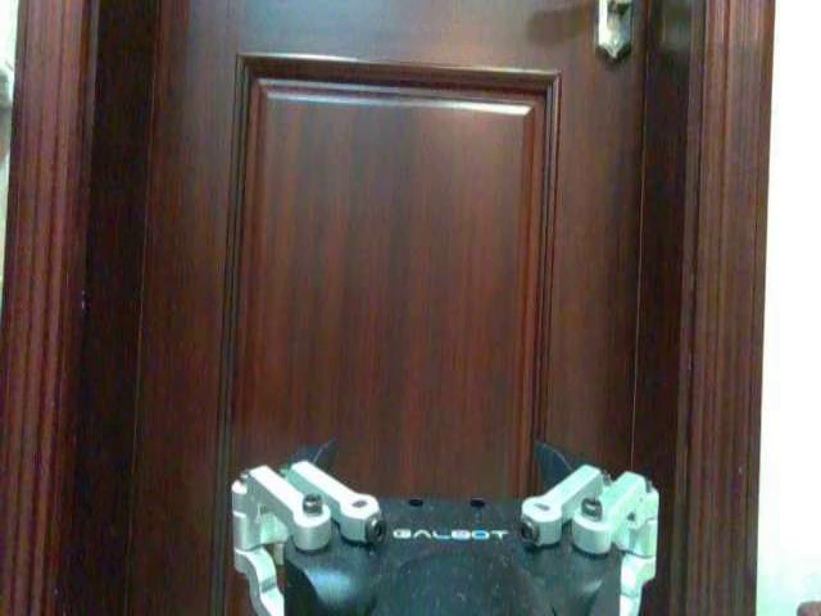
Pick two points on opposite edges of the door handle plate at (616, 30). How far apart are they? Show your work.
Actual size ≈ 4.7 cm
Endpoints: (595, 30), (631, 30)
Apparent size = 631 - 595 = 36 px
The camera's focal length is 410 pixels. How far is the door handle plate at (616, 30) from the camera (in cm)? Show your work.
Depth = focal length × actual size / apparent size = 410 × 4.7 / 36 = 53.5 cm
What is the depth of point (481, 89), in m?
0.563
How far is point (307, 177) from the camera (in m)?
0.560
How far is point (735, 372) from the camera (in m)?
0.433
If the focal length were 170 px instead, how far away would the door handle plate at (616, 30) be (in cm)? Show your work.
Depth = focal length × actual size / apparent size = 170 × 4.7 / 36 = 22.2 cm
